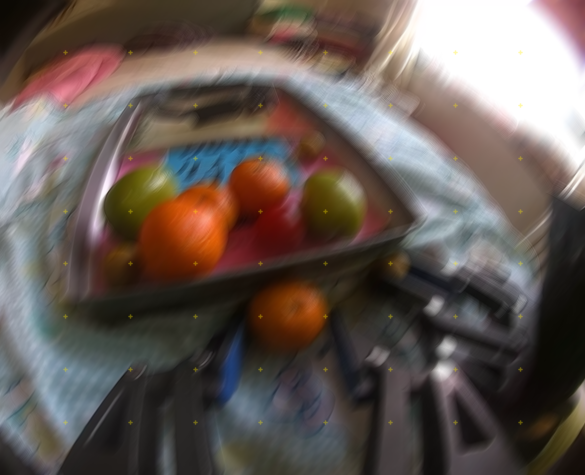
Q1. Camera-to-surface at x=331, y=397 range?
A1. 4.3 inches

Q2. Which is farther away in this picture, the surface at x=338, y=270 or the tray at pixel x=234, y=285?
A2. the surface at x=338, y=270

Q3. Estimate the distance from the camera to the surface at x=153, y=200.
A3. 3.9 inches

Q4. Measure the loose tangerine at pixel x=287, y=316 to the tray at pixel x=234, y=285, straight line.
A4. 1.1 inches

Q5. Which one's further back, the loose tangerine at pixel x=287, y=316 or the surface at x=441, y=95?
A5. the surface at x=441, y=95

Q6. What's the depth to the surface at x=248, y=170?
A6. 5.0 inches

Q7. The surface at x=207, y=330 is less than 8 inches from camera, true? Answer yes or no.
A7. yes

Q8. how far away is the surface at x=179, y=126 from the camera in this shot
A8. 7.3 inches

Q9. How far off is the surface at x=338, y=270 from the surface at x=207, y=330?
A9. 3.3 inches

